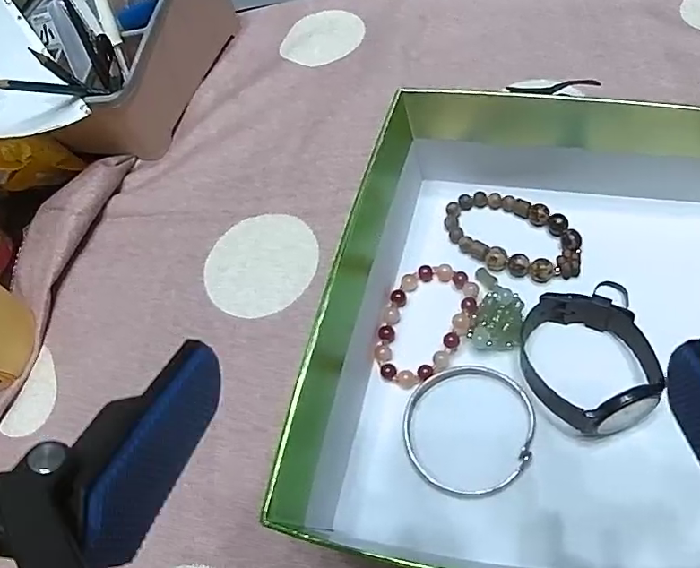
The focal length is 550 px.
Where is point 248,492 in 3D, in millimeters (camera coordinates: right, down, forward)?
(-52, 104, 257)

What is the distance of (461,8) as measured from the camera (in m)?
0.384

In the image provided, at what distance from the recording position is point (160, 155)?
1.272 feet

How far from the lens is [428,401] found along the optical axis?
0.253 meters

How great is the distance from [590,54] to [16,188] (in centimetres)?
44.0

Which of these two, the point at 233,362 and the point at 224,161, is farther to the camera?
the point at 224,161

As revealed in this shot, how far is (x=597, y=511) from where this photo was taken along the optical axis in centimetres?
20.8

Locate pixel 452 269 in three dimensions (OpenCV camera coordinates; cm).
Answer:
(5.2, -0.7, 27.8)

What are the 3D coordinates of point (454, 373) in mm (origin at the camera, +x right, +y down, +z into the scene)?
(48, 42, 253)

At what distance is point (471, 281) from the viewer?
0.907ft

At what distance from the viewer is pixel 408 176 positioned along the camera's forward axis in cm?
28.5

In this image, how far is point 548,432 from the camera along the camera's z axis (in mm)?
231

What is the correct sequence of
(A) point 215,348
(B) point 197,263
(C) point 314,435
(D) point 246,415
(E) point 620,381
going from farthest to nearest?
(B) point 197,263 > (A) point 215,348 > (D) point 246,415 > (E) point 620,381 > (C) point 314,435

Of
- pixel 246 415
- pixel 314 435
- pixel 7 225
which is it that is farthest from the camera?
pixel 7 225

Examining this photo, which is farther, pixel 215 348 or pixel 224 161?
pixel 224 161

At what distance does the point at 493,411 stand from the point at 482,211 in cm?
11.2

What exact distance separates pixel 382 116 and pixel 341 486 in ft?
0.756

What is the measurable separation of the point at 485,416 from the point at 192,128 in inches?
11.49

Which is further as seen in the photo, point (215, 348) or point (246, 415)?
point (215, 348)

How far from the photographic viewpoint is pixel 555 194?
284 millimetres

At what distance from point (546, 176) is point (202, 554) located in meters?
0.267

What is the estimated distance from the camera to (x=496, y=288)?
26.3cm

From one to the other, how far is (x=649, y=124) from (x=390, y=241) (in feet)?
0.454
